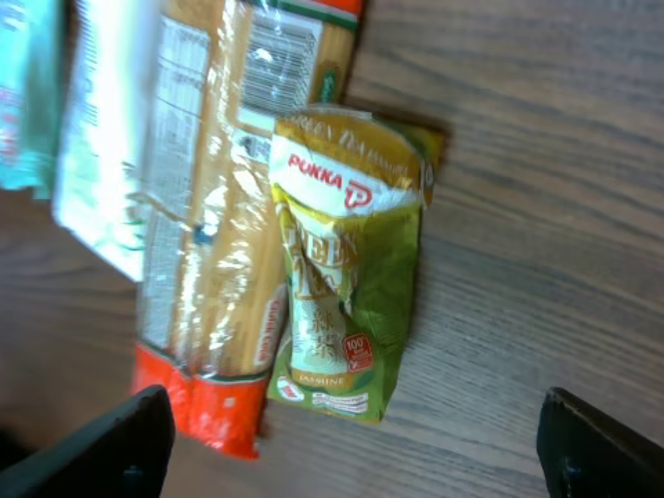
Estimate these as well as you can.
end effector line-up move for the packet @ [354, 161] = 0.0 cm right, then 3.6 cm up.
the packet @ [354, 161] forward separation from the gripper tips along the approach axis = 7.3 cm.
